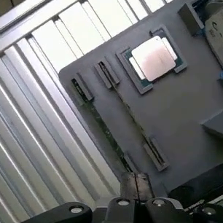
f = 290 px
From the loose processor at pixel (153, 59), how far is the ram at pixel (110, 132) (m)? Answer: Estimated: 0.099 meters.
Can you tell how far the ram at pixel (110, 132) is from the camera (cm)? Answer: 34.3 centimeters, roughly.
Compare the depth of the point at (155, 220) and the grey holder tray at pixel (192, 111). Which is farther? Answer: The grey holder tray at pixel (192, 111) lies farther out.
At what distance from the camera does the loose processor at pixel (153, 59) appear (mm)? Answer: The depth is 324 millimeters.
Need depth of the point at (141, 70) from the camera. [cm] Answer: Around 32.7 centimeters.
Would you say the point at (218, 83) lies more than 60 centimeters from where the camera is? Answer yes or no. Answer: No
